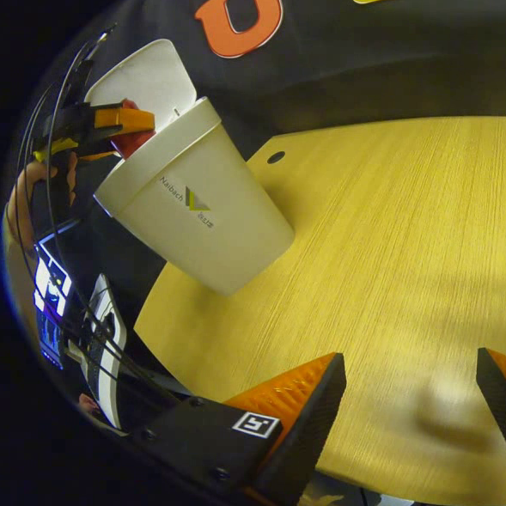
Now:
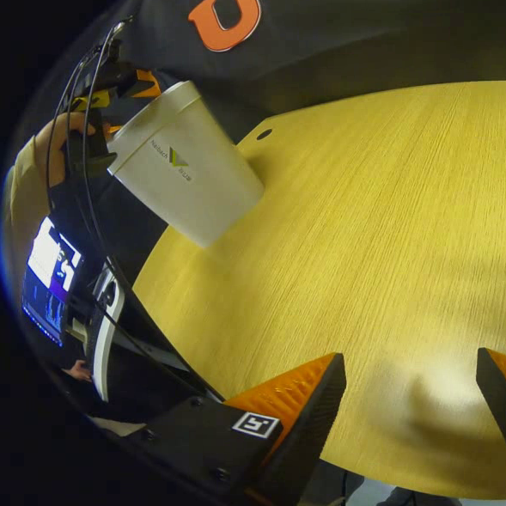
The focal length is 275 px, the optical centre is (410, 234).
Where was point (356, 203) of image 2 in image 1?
[422, 262]
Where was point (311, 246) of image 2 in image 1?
[377, 310]
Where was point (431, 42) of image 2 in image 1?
[475, 72]
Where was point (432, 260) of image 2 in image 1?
out of view
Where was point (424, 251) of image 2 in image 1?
out of view
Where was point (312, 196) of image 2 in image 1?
[362, 247]
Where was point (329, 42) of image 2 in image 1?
[360, 60]
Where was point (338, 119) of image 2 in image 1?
[367, 149]
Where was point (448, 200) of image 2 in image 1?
out of view
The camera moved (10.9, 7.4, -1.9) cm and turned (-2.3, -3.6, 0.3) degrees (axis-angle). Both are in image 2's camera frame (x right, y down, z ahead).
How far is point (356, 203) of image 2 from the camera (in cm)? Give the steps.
Match in image 1: (422, 262)
Lens distortion: too large to triangulate
Estimated depth ≈ 36.3 cm
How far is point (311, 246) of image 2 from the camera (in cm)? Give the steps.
Match in image 1: (377, 310)
Lens distortion: too large to triangulate
Estimated depth ≈ 33.8 cm
